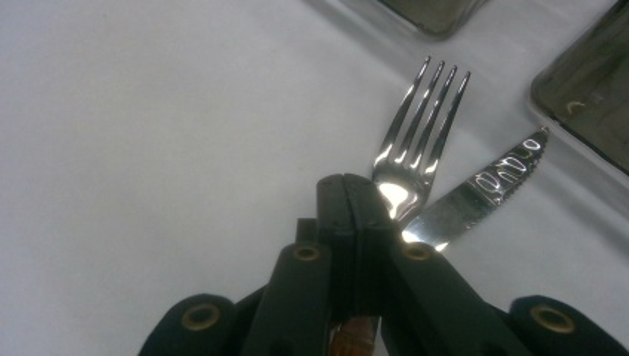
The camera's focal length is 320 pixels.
The estimated depth of the spot at <500, 76> from the camera is 14.0 cm.
In this photo, of the spot at <604, 177> and the spot at <284, 31>, the one closer to the camera is the spot at <604, 177>.
The spot at <67, 245> has a depth from the camera of 13.3 cm.
Going straight from the spot at <67, 245> to the spot at <410, 101> covers 15.7 cm.
The distance from the camera to the spot at <68, 220> is 13.6 cm.
The distance from the camera to the spot at <534, 169> is 12.8 cm.
The depth of the spot at <410, 101> is 13.9 cm.
